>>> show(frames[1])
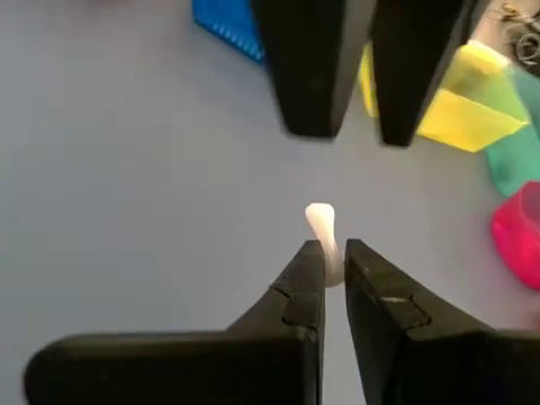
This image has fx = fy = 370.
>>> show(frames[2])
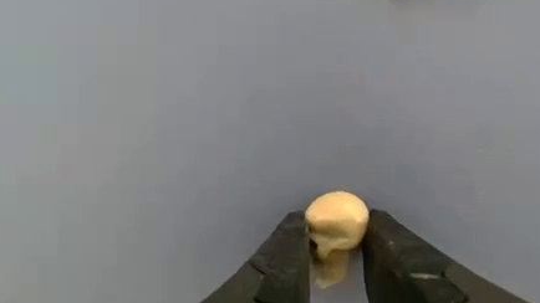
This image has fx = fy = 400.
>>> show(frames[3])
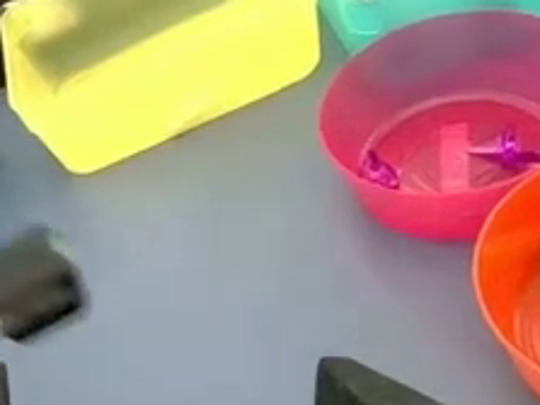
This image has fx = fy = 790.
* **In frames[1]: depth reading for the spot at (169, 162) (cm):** 27
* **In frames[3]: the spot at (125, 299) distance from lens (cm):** 41
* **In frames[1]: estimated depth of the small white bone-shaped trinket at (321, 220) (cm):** 11
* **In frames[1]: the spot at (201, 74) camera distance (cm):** 33
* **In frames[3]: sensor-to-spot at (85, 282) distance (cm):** 43
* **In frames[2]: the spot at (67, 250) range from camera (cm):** 11
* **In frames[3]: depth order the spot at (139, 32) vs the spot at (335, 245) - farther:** spot at (139, 32)
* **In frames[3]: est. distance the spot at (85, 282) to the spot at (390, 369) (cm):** 17
